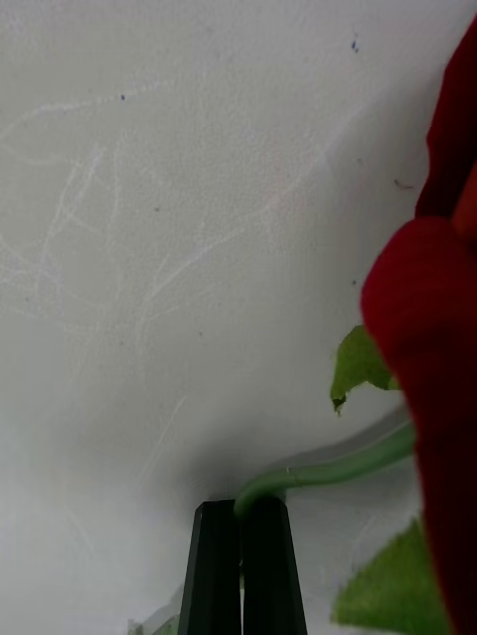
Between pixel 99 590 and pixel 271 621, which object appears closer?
pixel 271 621

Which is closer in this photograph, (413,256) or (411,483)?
(413,256)

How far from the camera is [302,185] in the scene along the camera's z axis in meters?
0.067

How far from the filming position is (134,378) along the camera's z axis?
0.279ft

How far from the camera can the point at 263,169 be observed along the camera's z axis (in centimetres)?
6.6

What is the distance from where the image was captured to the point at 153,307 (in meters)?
0.078

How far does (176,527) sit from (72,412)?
42 millimetres

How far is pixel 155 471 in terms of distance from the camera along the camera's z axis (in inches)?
3.73

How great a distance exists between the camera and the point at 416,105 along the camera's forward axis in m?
0.061

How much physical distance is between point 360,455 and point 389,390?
0.057ft

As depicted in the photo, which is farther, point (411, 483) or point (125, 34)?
point (411, 483)

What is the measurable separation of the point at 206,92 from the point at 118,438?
0.075 meters

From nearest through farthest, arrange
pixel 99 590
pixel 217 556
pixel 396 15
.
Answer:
pixel 396 15 → pixel 217 556 → pixel 99 590

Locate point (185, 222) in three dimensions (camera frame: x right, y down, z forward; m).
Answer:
(-0.009, -0.018, 0.071)

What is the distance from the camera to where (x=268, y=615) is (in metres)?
0.072

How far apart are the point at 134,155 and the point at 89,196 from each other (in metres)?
0.011

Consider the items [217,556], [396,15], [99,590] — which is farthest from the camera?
[99,590]

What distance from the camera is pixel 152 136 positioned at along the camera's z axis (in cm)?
6.6

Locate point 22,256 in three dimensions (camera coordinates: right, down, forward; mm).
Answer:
(-42, -12, 76)

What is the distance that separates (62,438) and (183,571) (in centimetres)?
5.2

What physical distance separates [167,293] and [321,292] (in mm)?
30

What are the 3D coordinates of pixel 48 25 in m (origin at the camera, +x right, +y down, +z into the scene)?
(-0.029, -0.046, 0.061)

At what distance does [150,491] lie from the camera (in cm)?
9.7
